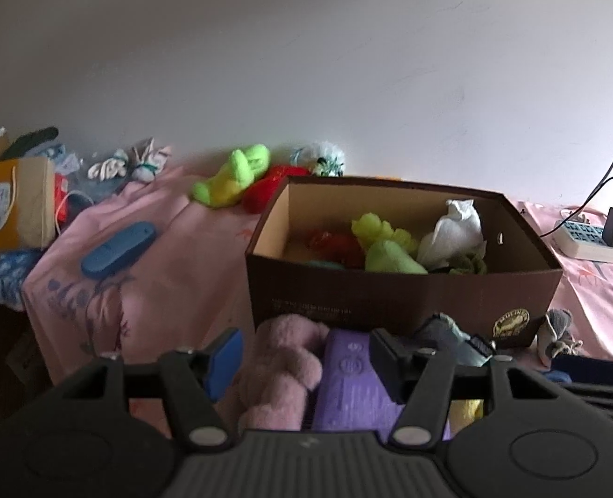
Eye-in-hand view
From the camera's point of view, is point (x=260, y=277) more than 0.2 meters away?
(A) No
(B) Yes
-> B
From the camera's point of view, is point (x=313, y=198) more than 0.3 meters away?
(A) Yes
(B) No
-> A
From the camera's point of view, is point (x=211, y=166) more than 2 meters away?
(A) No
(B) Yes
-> A
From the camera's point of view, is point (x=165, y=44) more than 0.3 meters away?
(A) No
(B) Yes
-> B
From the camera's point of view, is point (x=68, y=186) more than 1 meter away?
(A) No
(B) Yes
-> A
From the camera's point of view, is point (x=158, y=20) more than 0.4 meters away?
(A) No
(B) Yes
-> B
